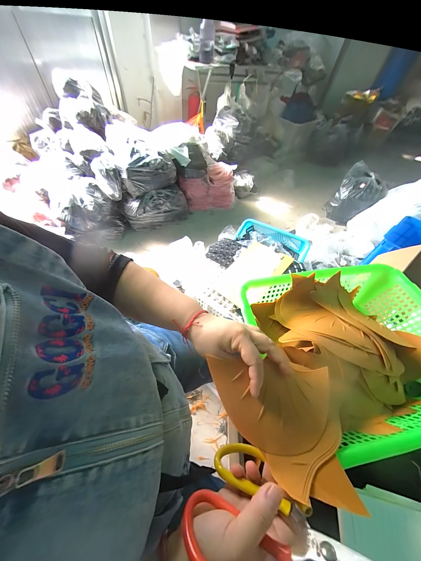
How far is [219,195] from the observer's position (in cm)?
152.9

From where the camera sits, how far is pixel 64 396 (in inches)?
6.40

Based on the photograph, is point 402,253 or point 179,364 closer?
point 179,364

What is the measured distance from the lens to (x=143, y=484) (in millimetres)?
191

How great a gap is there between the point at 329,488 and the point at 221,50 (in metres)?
1.918

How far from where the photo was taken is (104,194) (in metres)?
1.215

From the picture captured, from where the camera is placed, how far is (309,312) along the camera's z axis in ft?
1.365

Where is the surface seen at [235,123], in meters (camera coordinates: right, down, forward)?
(0.196, -1.231, 1.553)

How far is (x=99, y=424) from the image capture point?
17.9 cm

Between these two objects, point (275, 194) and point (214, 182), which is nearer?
point (214, 182)

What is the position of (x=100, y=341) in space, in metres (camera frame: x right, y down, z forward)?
(-0.116, 0.065, 0.210)

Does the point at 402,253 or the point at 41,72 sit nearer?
the point at 402,253

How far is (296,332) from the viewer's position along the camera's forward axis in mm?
365

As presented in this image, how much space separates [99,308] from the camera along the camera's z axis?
235 millimetres

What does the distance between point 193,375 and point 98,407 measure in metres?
0.331

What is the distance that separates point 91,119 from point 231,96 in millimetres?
1091

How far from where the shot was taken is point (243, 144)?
1735 millimetres

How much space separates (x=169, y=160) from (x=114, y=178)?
34.9 centimetres

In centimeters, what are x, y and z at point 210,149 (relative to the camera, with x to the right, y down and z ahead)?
(-0.1, -102.9, 156.2)

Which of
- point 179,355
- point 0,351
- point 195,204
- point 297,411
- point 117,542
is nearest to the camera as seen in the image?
point 0,351

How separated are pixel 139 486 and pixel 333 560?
18.0 centimetres

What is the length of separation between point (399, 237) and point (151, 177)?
1518mm

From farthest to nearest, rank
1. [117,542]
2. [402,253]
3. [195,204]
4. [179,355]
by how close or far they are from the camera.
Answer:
[195,204]
[402,253]
[179,355]
[117,542]
